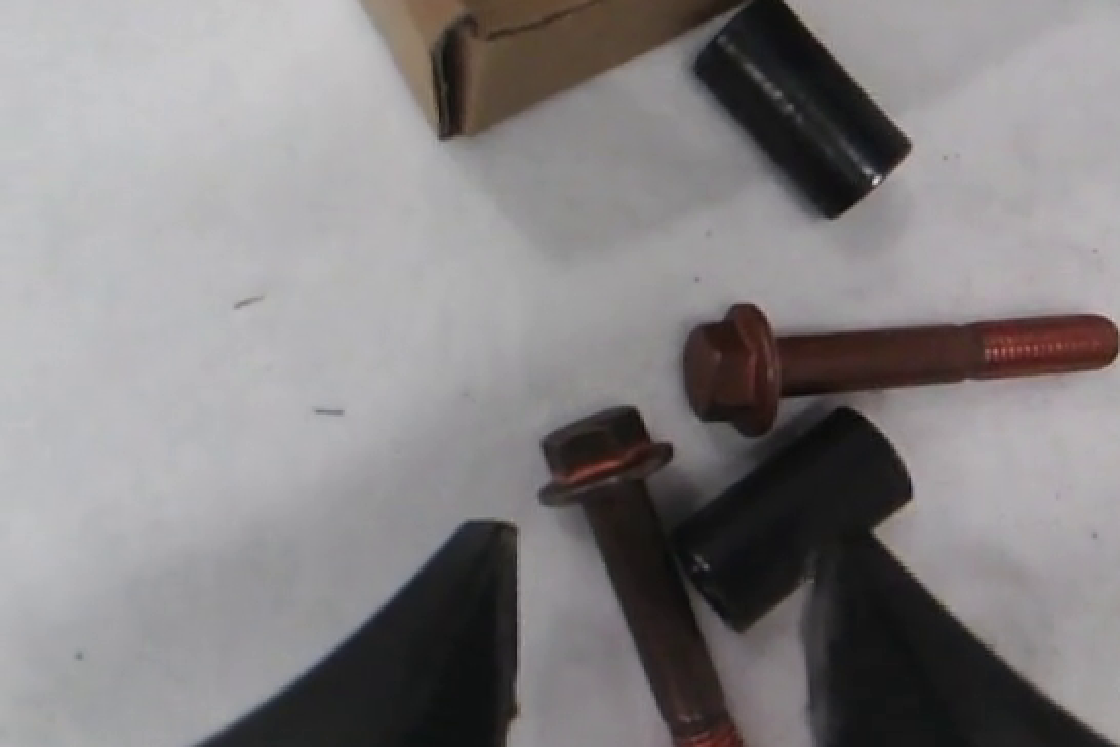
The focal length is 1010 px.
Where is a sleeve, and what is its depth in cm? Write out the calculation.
Pixel: (790, 520)
Edge pixels: (698, 588), (887, 439)
Size in the image = sqrt((887 - 698)**2 + (588 - 439)**2) = 241 px
Physical size ~ 3.6 cm
Depth = focal length * physical size / size in the image = 1010 * 3.6 / 241 = 15.1 cm
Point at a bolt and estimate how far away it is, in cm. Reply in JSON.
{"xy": [616, 534], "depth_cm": 14.6}
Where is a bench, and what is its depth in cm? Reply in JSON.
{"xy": [247, 288], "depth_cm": 14.9}
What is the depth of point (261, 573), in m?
0.145
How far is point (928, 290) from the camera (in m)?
0.173
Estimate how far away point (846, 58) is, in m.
0.175
